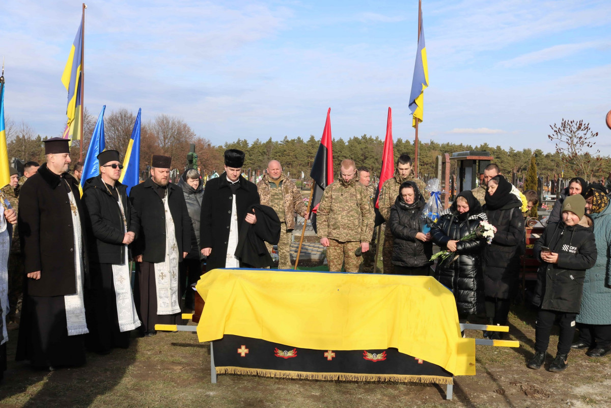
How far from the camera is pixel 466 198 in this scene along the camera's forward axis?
18.7 ft

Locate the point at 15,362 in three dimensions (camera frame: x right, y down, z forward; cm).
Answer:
(-288, 157, 482)

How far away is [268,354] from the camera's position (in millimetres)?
4152

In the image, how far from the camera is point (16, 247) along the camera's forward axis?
593 centimetres

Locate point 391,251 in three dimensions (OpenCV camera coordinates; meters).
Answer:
(1.23, 0.67, 6.96)

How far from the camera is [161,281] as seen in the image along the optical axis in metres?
5.86

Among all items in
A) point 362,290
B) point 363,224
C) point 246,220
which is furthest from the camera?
point 363,224

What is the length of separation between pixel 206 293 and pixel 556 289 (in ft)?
11.0

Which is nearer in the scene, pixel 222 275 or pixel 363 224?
pixel 222 275

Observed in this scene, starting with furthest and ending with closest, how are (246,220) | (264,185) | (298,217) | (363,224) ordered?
(298,217) → (264,185) → (363,224) → (246,220)

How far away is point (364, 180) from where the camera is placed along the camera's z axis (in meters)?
8.80

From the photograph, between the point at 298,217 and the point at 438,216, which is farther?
the point at 298,217

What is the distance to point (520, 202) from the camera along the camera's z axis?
566 cm

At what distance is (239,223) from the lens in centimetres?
580

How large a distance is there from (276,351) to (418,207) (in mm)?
2880

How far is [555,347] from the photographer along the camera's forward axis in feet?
18.2

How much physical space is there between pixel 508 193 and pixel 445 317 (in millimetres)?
2440

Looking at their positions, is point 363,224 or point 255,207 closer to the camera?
point 255,207

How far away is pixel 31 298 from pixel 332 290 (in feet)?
9.49

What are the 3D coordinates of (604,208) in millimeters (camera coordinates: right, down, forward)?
(3256, 47, 5301)

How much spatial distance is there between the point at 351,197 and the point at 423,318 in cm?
301

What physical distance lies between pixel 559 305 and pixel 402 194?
7.10 feet

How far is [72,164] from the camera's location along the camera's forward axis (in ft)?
105
